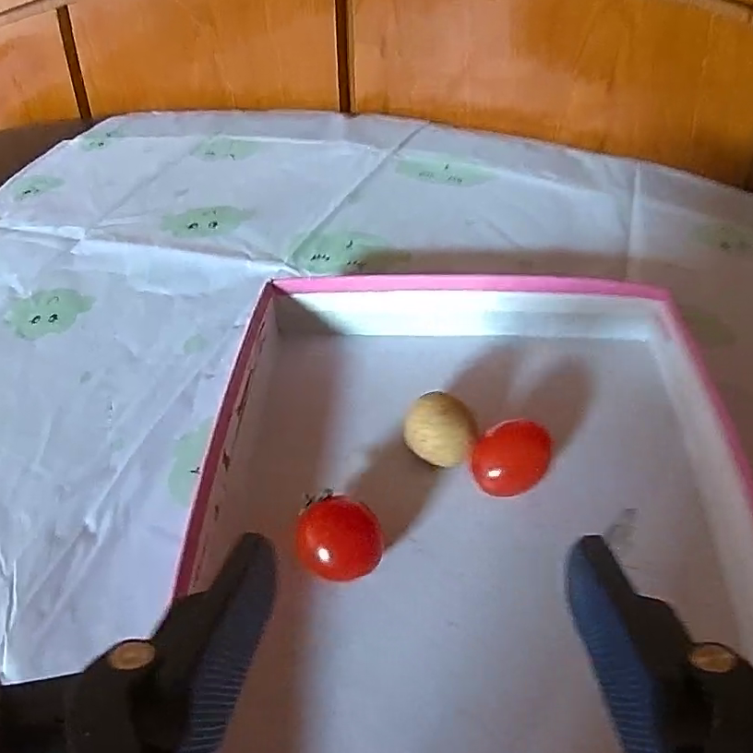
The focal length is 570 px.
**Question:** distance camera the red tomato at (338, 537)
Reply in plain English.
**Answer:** It's roughly 169 millimeters from the lens.

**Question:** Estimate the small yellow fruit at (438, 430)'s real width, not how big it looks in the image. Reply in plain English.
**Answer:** Probably around 27 millimeters.

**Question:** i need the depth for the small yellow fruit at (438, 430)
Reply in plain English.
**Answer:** That's 200 millimeters.

